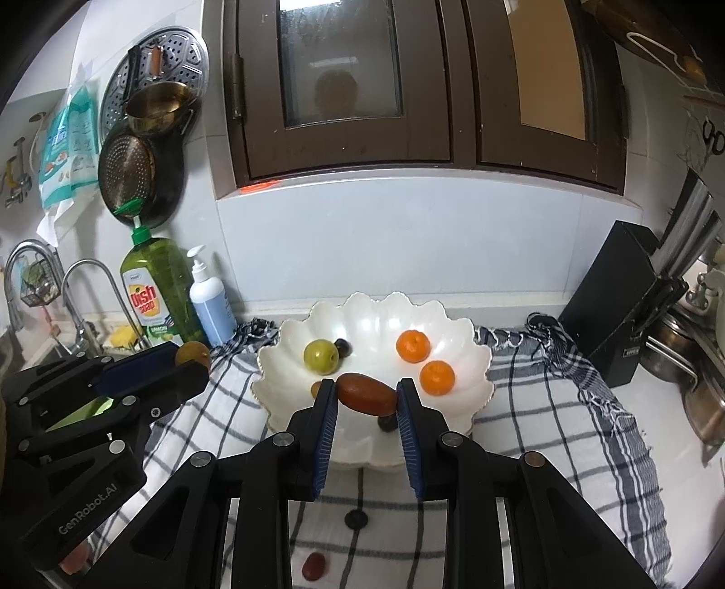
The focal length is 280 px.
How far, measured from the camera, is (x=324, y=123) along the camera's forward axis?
1.204 feet

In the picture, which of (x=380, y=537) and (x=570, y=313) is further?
(x=570, y=313)

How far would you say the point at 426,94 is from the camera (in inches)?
12.99

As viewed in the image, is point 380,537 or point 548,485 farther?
point 380,537

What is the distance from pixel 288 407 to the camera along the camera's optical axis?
31.2cm

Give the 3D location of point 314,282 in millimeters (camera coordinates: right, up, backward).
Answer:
(-85, 47, -448)

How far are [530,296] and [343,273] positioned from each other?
330mm

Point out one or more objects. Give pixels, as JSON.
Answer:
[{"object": "sink tap", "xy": [118, 292]}]

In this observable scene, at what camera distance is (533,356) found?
0.384m

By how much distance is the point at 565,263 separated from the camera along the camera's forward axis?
1.309ft

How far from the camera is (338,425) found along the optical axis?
31.4cm

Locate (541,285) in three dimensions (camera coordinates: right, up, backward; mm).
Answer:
(311, 47, -427)

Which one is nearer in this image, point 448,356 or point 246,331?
point 448,356

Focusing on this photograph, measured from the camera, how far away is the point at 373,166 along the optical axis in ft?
1.318

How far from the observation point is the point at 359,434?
300 millimetres

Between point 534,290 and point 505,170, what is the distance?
216mm

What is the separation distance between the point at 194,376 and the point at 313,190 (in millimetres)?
322

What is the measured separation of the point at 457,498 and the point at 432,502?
0.753 feet
